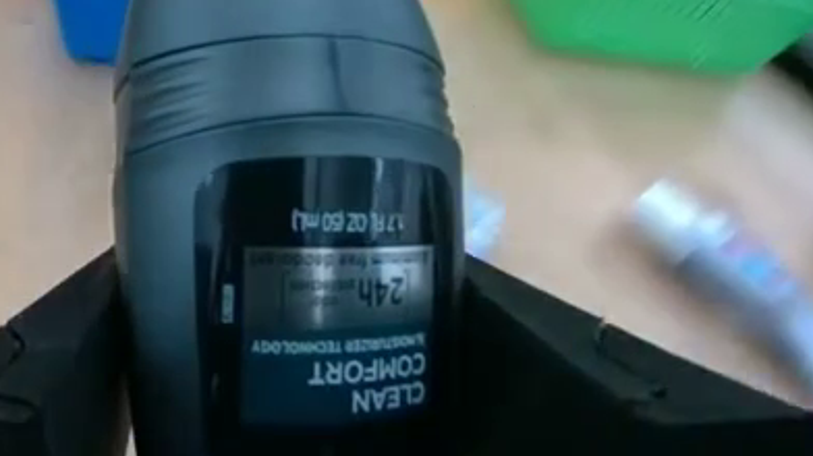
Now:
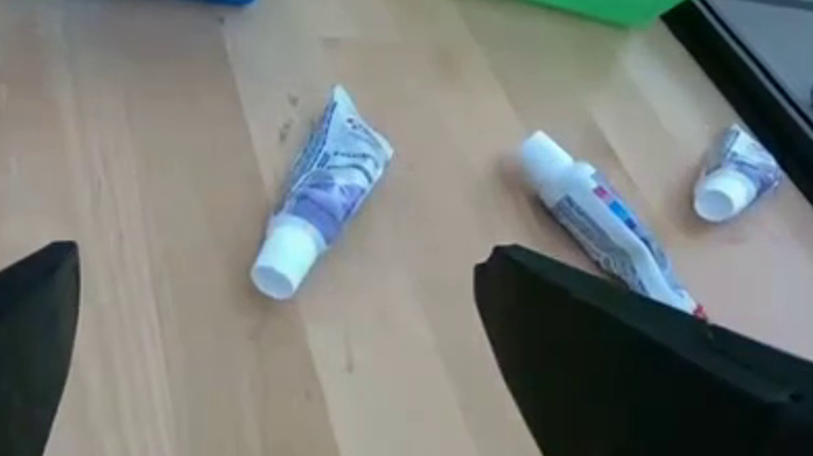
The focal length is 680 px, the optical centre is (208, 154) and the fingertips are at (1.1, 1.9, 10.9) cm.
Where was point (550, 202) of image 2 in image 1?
[674, 261]
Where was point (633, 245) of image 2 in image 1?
[775, 301]
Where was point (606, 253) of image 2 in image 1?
[746, 311]
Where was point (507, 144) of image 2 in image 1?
[619, 204]
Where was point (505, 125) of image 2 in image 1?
[615, 185]
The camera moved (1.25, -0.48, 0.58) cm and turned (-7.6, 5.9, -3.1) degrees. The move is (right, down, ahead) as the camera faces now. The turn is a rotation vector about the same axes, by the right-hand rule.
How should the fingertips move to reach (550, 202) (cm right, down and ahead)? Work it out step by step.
Same point in image 1: (674, 261)
Lens distortion: small, but the parallax is too slight for a reliable depth
Depth by eye: about 26.8 cm
Right of the camera = (x - centre x) * depth / focal length = (550 - 208) * 26.8 / 680 = 13.5 cm
Down from the camera = (y - centre y) * depth / focal length = (202 - 154) * 26.8 / 680 = 1.9 cm
From the fingertips = (right, down, depth) - fingertips = (13.5, 1.9, 26.8) - (1.1, 1.9, 10.9) = (12.4, 0.0, 15.9) cm
If I closed now, would that point be between the fingertips? no
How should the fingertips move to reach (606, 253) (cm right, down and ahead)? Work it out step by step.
Same point in image 1: (746, 311)
Lens distortion: small, but the parallax is too slight for a reliable depth
Depth by eye: about 25.8 cm
Right of the camera = (x - centre x) * depth / focal length = (606 - 208) * 25.8 / 680 = 15.1 cm
Down from the camera = (y - centre y) * depth / focal length = (253 - 154) * 25.8 / 680 = 3.8 cm
From the fingertips = (right, down, depth) - fingertips = (15.1, 3.8, 25.8) - (1.1, 1.9, 10.9) = (14.0, 1.9, 14.9) cm
If I closed now, would that point be between the fingertips? no
